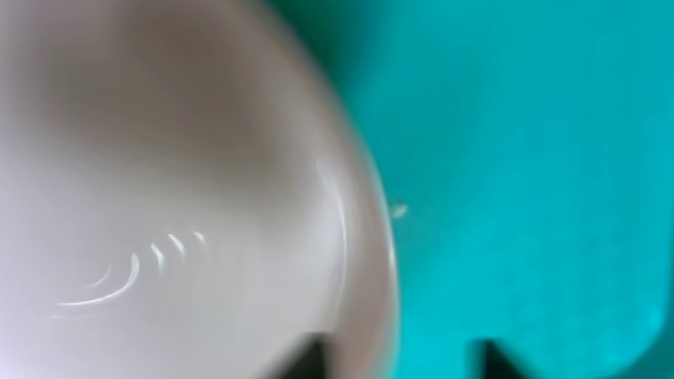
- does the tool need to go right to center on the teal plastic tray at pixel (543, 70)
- yep
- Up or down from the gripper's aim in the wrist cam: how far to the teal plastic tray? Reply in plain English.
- 4.6 cm up relative to the gripper axis.
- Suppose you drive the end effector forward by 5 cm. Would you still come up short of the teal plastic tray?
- yep
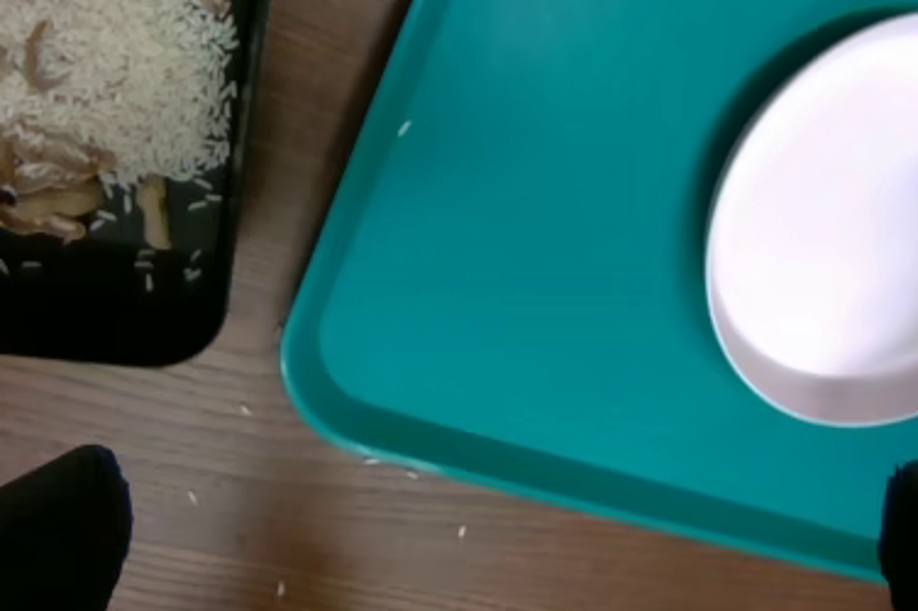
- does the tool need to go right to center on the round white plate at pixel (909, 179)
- yep
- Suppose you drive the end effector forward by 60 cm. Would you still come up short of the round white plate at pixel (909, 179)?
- nope
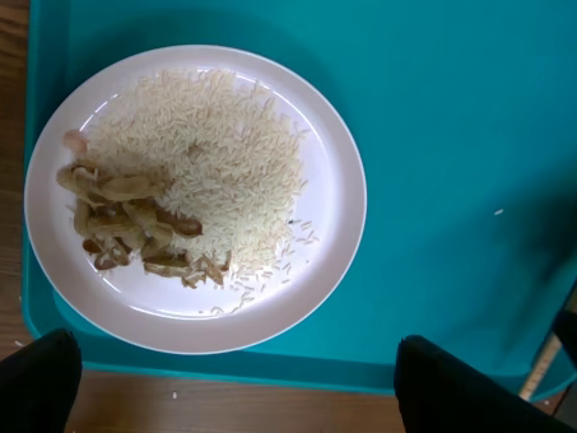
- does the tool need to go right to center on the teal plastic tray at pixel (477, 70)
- yep
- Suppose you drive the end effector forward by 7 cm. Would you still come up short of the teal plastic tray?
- yep
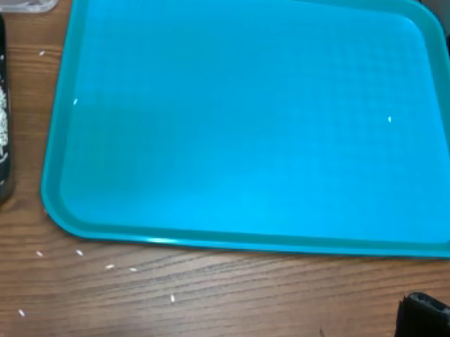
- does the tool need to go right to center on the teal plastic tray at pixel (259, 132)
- yep
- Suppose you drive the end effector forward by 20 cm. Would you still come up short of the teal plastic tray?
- yep
